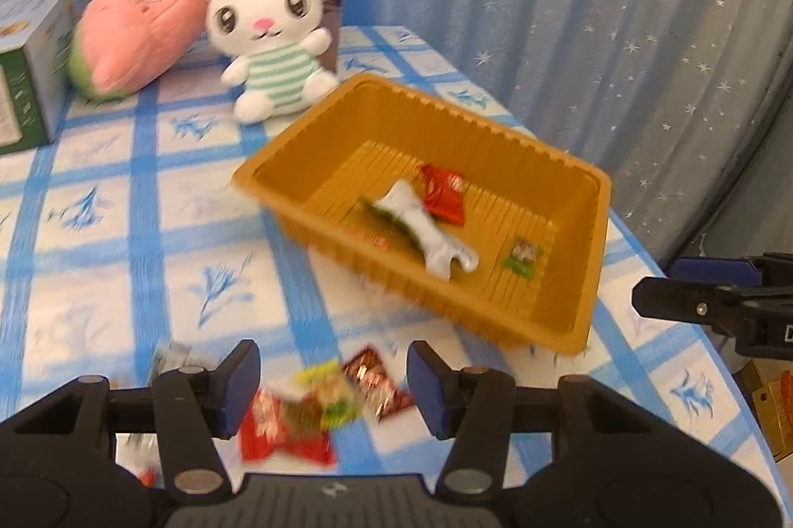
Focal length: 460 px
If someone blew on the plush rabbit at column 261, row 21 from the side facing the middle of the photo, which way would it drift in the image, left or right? left
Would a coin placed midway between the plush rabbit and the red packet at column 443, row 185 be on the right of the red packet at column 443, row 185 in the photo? no
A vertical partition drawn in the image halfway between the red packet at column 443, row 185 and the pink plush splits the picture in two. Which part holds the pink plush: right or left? left
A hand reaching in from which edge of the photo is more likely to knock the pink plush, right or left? left
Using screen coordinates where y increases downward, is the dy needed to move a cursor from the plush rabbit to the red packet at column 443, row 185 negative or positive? positive
